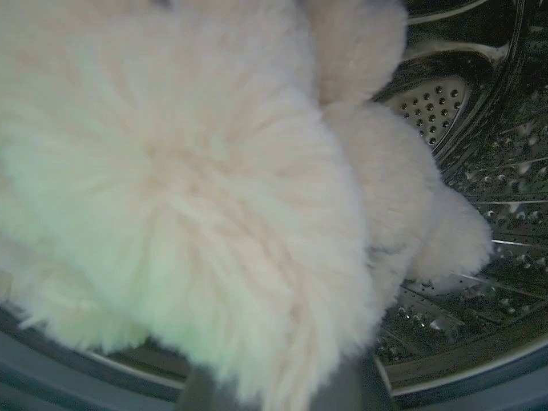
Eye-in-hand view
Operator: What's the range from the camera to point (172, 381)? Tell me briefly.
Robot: Close to 16.7 centimeters.
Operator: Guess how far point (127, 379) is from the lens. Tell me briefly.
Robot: Close to 16.0 centimeters.
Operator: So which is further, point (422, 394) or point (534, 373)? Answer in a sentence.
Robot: Point (422, 394) is further away.
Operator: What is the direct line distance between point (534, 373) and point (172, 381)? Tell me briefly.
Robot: approx 18.8 centimeters
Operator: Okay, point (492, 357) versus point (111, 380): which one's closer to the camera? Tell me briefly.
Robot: Looks like point (492, 357).
